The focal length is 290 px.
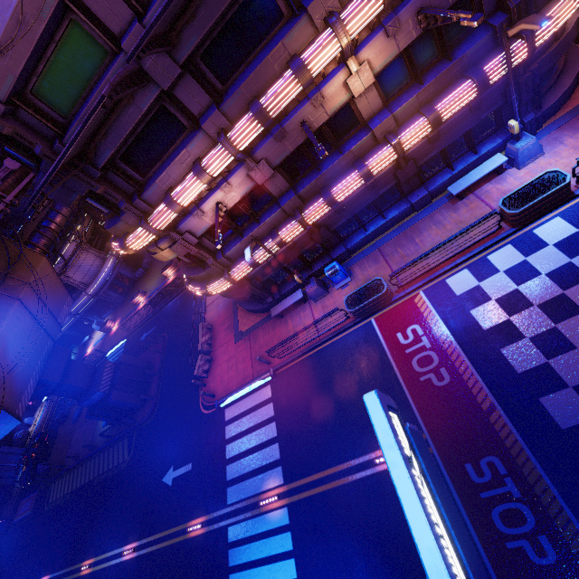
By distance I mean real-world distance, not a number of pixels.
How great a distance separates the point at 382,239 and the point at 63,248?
3636 cm

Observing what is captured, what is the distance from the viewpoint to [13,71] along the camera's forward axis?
8.93m

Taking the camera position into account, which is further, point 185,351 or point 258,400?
point 185,351

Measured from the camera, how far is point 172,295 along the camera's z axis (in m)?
30.7

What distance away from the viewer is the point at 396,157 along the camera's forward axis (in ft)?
41.3

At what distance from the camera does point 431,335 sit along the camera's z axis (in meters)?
12.3

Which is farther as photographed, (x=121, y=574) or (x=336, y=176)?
(x=121, y=574)

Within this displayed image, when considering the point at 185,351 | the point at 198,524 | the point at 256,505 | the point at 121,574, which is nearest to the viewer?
the point at 256,505

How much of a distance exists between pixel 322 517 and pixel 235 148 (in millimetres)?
14825

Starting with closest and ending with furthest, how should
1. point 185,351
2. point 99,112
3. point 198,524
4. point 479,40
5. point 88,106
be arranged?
point 99,112, point 88,106, point 479,40, point 198,524, point 185,351

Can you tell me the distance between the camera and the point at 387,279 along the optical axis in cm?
1471

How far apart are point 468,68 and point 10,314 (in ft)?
87.2

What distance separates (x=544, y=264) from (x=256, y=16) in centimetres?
1342

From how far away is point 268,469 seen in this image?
558 inches

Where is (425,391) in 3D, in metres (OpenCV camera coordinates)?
(5.37, 4.01, 11.41)

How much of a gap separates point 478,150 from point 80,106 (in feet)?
55.6

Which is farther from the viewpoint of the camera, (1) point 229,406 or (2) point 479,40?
(1) point 229,406

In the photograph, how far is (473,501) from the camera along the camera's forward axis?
9.11m

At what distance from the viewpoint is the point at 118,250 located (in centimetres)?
1431

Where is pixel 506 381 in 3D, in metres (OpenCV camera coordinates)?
(7.47, 3.16, 9.98)

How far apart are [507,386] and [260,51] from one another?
47.1 feet

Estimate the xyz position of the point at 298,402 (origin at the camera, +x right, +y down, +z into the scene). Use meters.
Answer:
(0.44, 5.80, 14.91)

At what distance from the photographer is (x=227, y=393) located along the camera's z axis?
1827 centimetres
